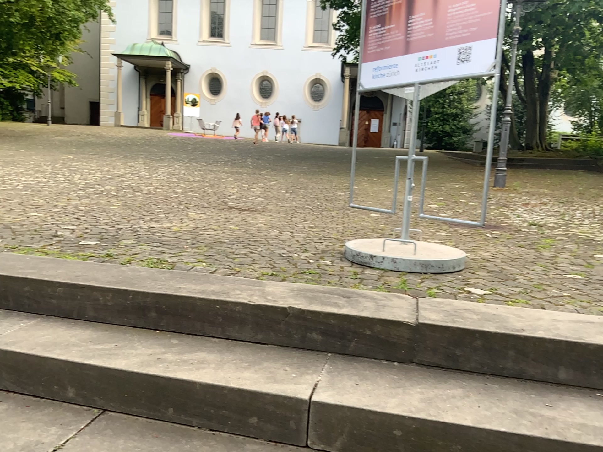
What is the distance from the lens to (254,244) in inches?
122

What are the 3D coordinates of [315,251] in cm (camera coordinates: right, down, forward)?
(11, 15, 296)

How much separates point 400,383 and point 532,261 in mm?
1832

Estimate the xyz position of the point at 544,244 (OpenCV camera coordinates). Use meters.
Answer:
(1.75, 0.13, 3.56)

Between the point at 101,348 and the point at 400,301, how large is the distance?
1.05 metres

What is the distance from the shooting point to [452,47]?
8.10 feet

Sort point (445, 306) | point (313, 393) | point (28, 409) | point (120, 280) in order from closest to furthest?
point (313, 393), point (28, 409), point (445, 306), point (120, 280)

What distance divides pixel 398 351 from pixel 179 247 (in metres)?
1.62

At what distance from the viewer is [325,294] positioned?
6.43 feet

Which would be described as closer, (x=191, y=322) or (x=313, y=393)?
(x=313, y=393)

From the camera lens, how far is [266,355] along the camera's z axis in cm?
170

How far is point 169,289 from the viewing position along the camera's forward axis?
6.25ft

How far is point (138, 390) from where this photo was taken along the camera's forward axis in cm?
154

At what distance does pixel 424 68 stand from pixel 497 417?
1.79 m

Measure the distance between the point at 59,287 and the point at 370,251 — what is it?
1.43 m

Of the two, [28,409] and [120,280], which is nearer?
[28,409]

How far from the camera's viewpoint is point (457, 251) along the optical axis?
8.65 ft

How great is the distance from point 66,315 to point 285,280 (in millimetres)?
888

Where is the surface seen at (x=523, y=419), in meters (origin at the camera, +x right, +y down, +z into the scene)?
(0.60, 0.51, 1.34)

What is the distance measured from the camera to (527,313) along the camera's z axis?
169 cm

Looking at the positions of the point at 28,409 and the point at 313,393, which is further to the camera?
the point at 28,409

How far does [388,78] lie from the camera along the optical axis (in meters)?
2.71

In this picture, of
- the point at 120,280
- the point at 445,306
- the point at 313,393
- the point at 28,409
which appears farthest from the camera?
the point at 120,280
